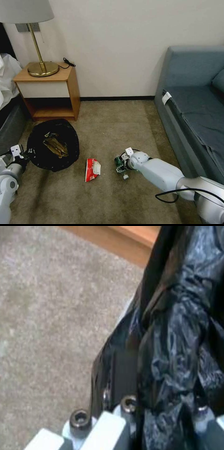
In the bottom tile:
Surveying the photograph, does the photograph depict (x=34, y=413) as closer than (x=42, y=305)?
Yes

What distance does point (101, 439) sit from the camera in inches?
3.18

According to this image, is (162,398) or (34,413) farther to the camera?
(34,413)

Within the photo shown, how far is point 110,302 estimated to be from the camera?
555mm

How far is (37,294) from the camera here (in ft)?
1.651

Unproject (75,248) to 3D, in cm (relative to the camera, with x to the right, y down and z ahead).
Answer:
(-8.7, -16.1, 61.2)

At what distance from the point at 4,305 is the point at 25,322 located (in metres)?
0.047

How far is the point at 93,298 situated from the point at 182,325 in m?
0.449

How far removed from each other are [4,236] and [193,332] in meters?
0.552

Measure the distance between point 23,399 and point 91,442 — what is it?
33.9cm

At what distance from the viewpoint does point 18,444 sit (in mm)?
355

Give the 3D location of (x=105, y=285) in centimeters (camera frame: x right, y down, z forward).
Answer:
(-1.4, -8.9, 57.7)

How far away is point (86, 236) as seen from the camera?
63.5cm

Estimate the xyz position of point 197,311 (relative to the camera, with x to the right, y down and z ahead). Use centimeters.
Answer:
(3.6, -0.8, 10.4)

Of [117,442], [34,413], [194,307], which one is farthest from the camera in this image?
[34,413]

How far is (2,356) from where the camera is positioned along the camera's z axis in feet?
1.365

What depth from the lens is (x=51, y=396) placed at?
1.331 feet

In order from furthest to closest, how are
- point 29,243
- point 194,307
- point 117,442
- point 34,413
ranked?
point 29,243 → point 34,413 → point 194,307 → point 117,442

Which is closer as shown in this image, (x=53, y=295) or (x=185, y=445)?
(x=185, y=445)

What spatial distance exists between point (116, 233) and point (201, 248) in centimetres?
53.5

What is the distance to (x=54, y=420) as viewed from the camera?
38.7cm

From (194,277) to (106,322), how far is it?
1.371 feet

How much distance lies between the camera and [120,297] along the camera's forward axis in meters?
0.570
